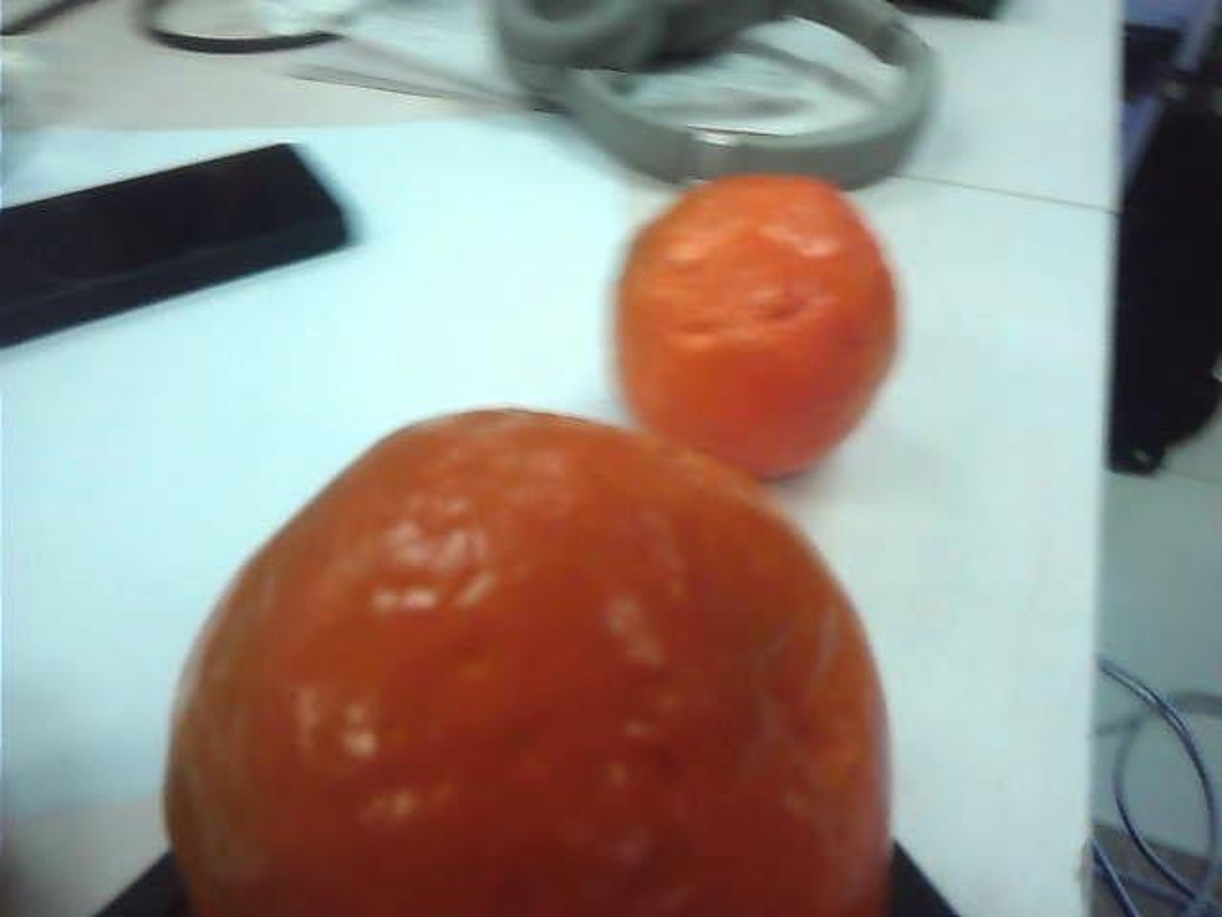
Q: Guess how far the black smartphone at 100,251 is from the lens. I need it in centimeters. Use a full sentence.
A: From the lens, the black smartphone at 100,251 is about 30.2 cm away.
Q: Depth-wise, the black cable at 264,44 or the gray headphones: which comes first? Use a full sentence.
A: In the comparison between the black cable at 264,44 and the gray headphones, the closer to the camera is the gray headphones.
